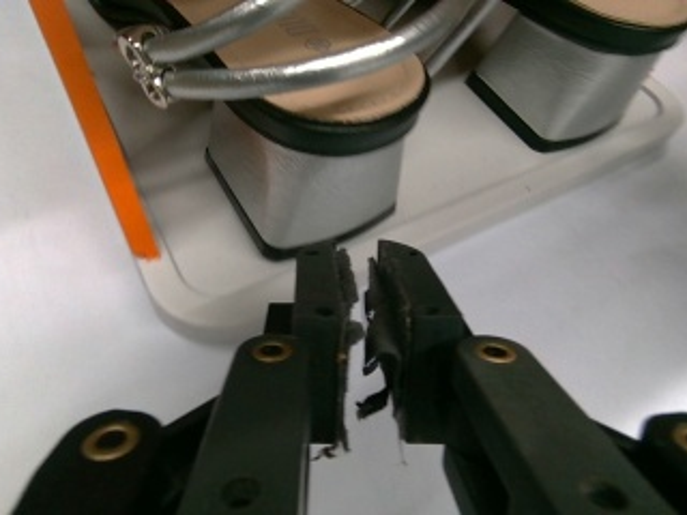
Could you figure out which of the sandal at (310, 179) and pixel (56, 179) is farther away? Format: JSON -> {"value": "pixel (56, 179)"}
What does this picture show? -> A black gripper is in front of a pair of silver-heeled sandals resting on a pale tray.
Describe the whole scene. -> Two block-heeled shoes with metallic straps and tan insoles sit on a light tray that has a bright strip along one side. The tray is on a white surface. In the foreground are the two dark jaws of a gripper, with worn, torn padding on their inner faces.
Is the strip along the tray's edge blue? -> No, it's orange.
